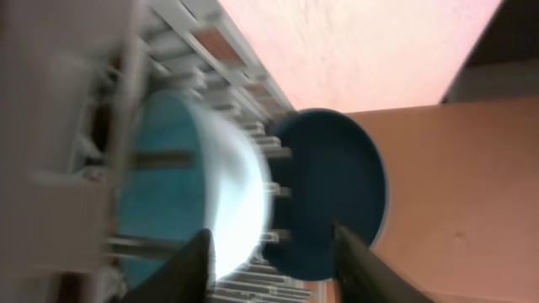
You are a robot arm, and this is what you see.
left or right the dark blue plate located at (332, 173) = right
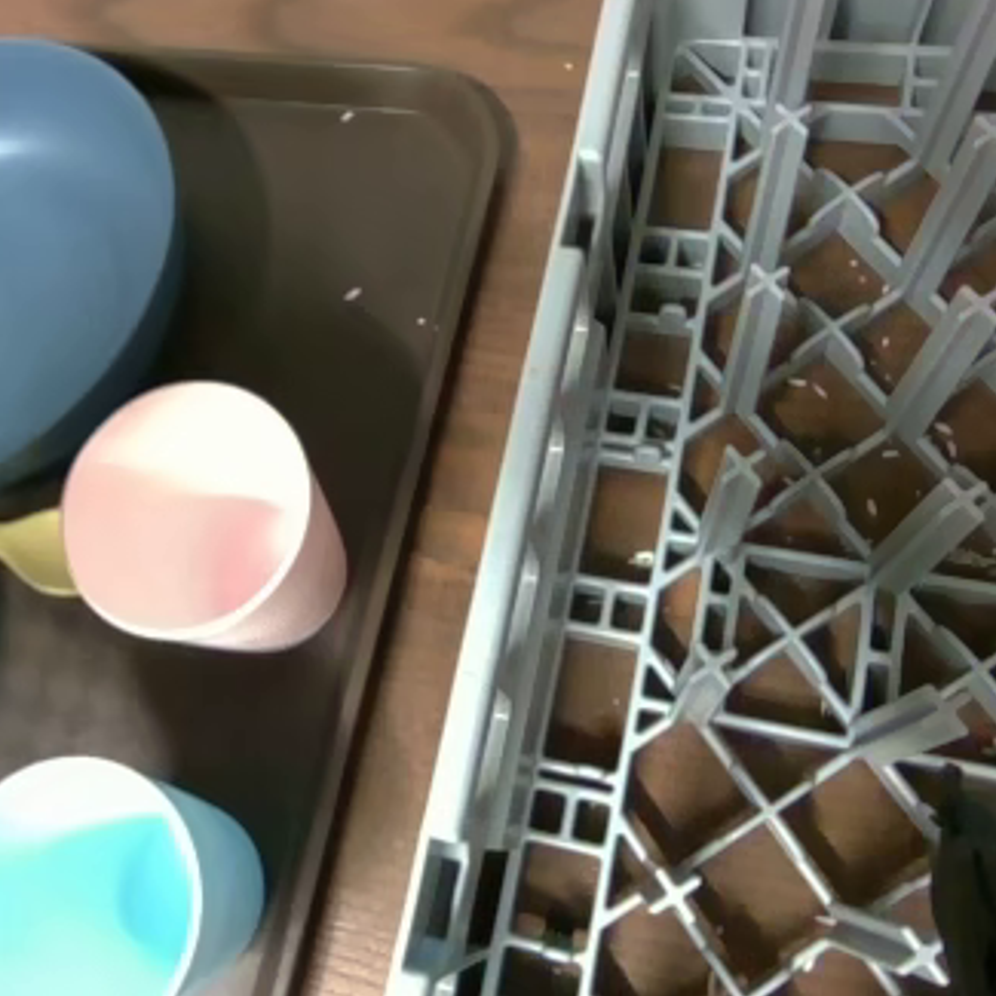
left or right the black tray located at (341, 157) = left
